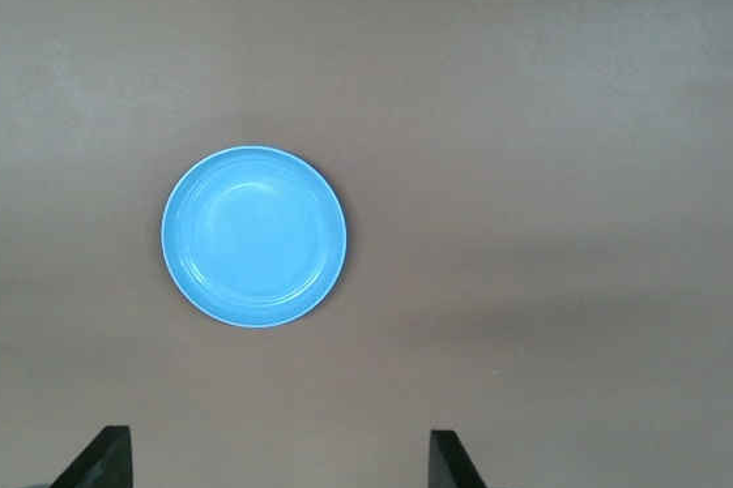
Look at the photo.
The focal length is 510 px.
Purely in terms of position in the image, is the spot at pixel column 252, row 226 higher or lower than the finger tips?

Higher

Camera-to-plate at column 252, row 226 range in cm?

56.2 cm

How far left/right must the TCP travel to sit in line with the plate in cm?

Left by 5.8 cm

